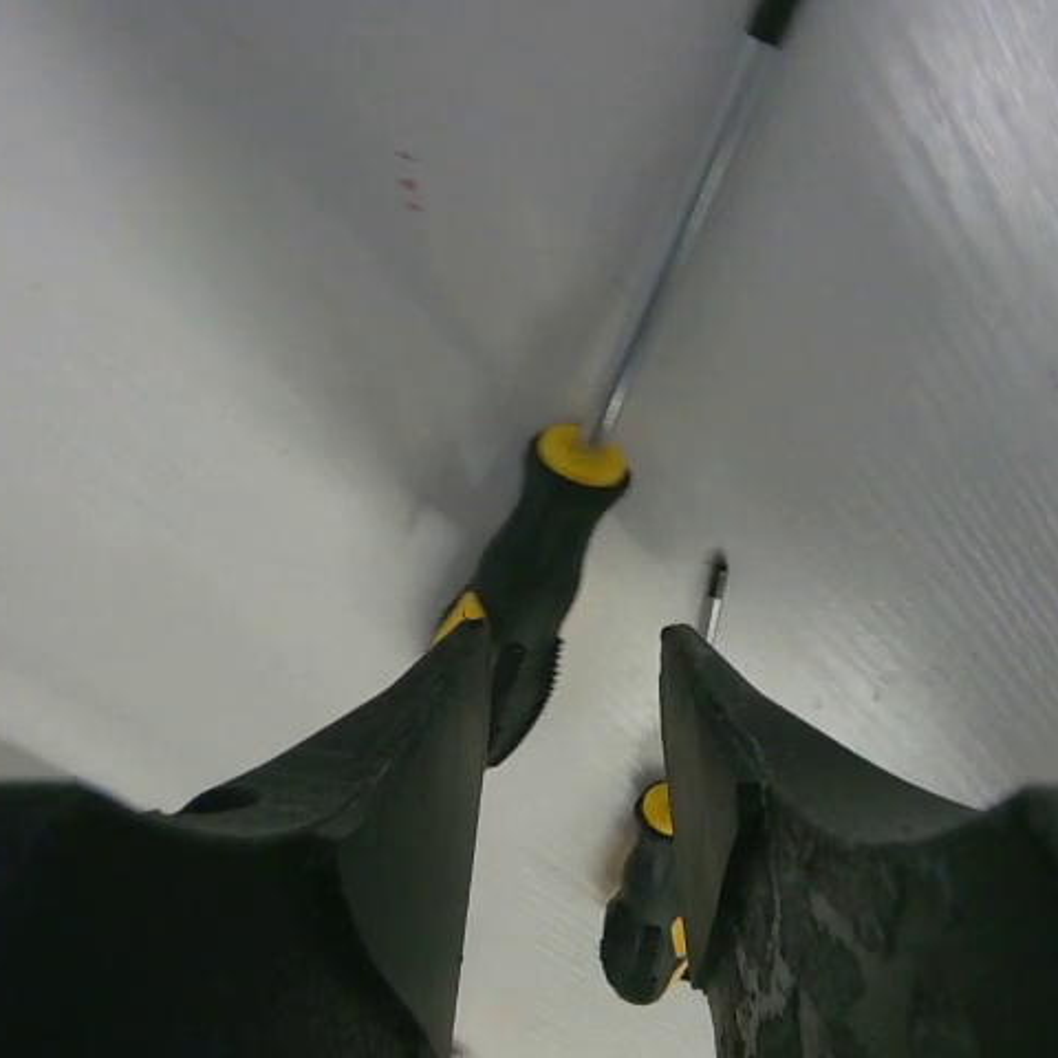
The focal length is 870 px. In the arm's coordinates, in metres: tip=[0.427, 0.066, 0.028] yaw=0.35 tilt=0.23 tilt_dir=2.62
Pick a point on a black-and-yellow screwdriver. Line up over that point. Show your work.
Black-and-yellow screwdriver: pixel (523, 585)
Where the gripper would land: (583, 608)
Error right in the picture: about -0.010 m
Error up in the picture: about 0.008 m
Picture right, in the arm's axes = (cos(yaw), sin(yaw)) = (cos(0.35), sin(0.35)) = (0.939, 0.343)
Picture up, in the arm's axes = (-sin(yaw), cos(yaw)) = (-0.343, 0.939)
Move = error right * picture right + error up * picture up = -0.010 * (0.939, 0.343) + 0.008 * (-0.343, 0.939) = (-0.012, 0.004) m
Goal = tip + move = (0.427, 0.066) + (-0.012, 0.004) = (0.415, 0.070) m
Distance to move = sqrt((-0.012)^2 + 0.004^2) = 0.013 m
Lined up already (within 0.02 m)? 0.013 < 0.02, so yes
